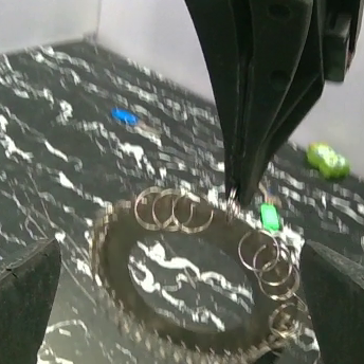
The green key at (x=269, y=216) is positioned to the gripper's right.
The fingertips would draw even with the green key at (x=269, y=216) after a forward move of 264mm.
